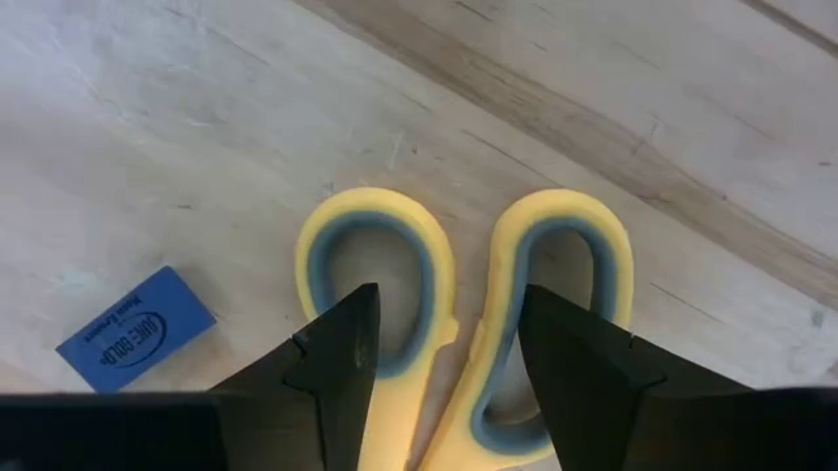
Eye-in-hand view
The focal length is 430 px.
Measured sideways from the fingers, the position of the scissors is 5 mm to the right.
For pointing at the scissors, the required shift in the wrist image is down.
